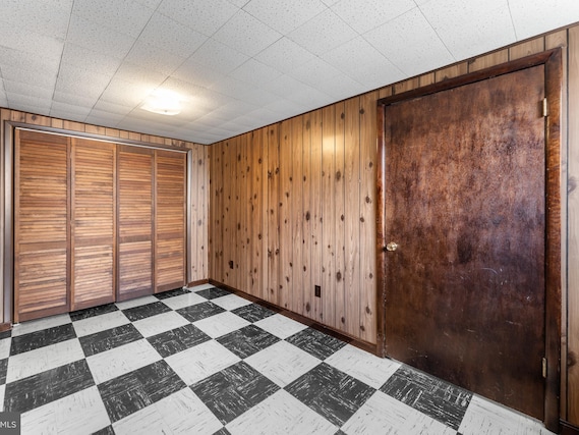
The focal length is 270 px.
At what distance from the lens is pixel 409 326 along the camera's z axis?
7.08 feet

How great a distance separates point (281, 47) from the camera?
5.47ft

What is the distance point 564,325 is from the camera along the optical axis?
159 centimetres

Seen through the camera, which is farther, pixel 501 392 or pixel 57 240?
pixel 57 240

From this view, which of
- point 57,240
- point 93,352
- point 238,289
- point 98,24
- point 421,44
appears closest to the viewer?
point 98,24

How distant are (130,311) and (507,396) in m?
3.56

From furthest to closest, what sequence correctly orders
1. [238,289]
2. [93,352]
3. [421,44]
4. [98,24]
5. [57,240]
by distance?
1. [238,289]
2. [57,240]
3. [93,352]
4. [421,44]
5. [98,24]

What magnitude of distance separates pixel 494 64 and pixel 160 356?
3242 mm

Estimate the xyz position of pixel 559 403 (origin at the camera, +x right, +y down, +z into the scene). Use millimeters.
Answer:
(1498, 1039, 1574)

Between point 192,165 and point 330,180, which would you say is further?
point 192,165

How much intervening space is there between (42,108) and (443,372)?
430 centimetres

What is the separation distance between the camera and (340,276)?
259 cm

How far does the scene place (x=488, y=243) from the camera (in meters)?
1.82

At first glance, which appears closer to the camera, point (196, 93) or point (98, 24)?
point (98, 24)

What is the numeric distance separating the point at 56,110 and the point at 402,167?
3.43 metres

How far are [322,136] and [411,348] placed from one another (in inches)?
80.5

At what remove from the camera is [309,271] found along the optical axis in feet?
9.40

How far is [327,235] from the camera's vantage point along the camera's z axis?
271 centimetres

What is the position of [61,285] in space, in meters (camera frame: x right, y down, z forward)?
(-2.64, 0.79, 2.96)

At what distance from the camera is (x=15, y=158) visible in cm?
266

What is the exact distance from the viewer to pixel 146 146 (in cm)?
361

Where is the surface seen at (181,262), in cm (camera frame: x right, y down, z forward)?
(-167, 69, 402)

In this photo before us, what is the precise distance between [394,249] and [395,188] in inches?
19.3
